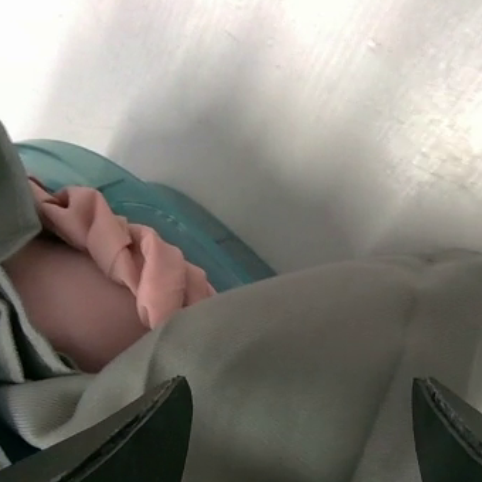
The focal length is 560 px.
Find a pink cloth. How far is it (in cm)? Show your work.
Pixel: (95, 289)
Edge pixels: (44, 335), (132, 224)
Size in the image = sqrt((132 - 44)^2 + (335 - 224)^2) = 142 px
True size: about 4.9 cm
Distance from the camera = focal length * true size / size in the image = 560 * 4.9 / 142 = 19.3 cm
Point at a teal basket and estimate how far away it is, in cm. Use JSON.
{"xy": [61, 165], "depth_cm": 21.4}
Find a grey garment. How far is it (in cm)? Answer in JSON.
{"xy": [301, 363], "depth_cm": 17.2}
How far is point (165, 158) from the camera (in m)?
0.296
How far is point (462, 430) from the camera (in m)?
0.104
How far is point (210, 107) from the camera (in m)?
0.270
